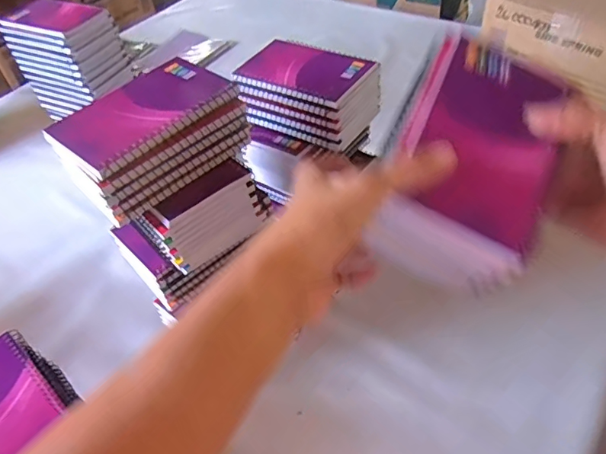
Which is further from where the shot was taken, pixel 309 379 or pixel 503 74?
pixel 309 379

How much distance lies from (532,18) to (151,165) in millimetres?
626

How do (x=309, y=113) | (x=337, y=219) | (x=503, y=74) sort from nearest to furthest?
(x=337, y=219) → (x=503, y=74) → (x=309, y=113)

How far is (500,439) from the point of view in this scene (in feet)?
1.62

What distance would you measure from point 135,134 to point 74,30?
0.37 meters

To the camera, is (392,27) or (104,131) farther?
(392,27)

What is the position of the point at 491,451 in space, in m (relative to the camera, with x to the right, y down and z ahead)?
(0.189, 0.226, 0.488)

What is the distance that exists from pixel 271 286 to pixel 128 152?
0.576ft

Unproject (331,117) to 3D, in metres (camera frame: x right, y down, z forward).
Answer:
(0.027, -0.104, 0.461)

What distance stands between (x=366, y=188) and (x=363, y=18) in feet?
3.25

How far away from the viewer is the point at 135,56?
3.566 feet

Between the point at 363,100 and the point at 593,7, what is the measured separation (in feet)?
1.43

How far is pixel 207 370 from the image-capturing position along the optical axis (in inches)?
7.65

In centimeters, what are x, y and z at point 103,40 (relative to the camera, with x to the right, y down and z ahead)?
(-27.1, -25.3, 65.1)

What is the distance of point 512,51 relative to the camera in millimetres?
753

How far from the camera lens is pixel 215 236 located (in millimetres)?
404

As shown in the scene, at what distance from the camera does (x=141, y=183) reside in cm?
34.8

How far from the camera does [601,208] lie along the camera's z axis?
0.31 meters

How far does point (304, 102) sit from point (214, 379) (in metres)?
0.33

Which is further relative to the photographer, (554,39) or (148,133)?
(554,39)

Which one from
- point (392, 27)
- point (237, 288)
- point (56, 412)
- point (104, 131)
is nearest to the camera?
point (237, 288)

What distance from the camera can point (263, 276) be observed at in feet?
0.71

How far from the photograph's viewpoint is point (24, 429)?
37.5 centimetres
